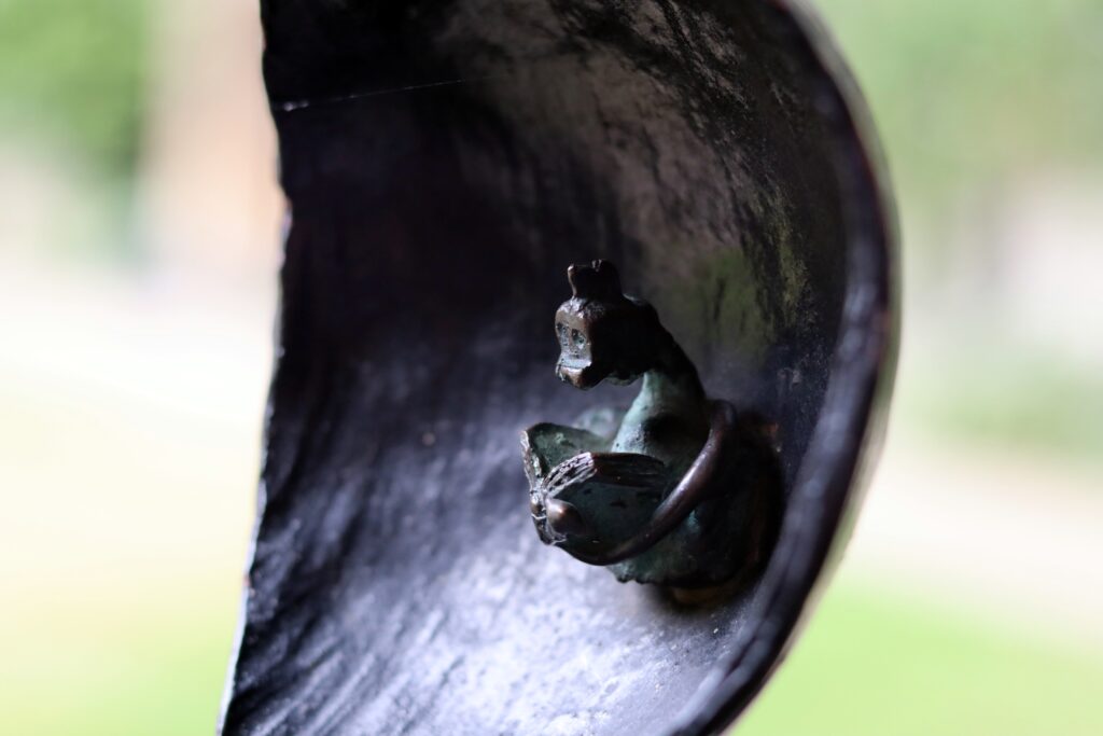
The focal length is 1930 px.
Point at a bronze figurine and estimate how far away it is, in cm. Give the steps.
Pixel: (650, 457)
Edges: (568, 269), (707, 585)
Size in pixels = sqrt((707 - 568)^2 + (585 - 269)^2) = 345 px
Real size ≈ 6.5 cm
Depth = focal length * real size / size in pixels = 1930 * 6.5 / 345 = 36.4 cm
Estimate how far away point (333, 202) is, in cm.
44.7
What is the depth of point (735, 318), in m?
0.39
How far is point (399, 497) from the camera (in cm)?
44.1
